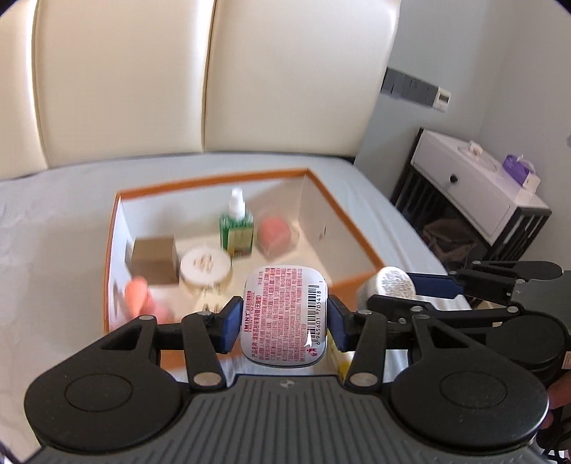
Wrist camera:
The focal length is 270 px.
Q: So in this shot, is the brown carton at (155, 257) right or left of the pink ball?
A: left
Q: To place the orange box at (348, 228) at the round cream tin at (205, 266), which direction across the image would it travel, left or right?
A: left
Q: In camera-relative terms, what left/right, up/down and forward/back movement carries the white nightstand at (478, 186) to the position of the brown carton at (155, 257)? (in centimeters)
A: left 71.8 centimeters, down 17.7 centimeters, back 30.8 centimeters
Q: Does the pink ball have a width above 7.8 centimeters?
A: no
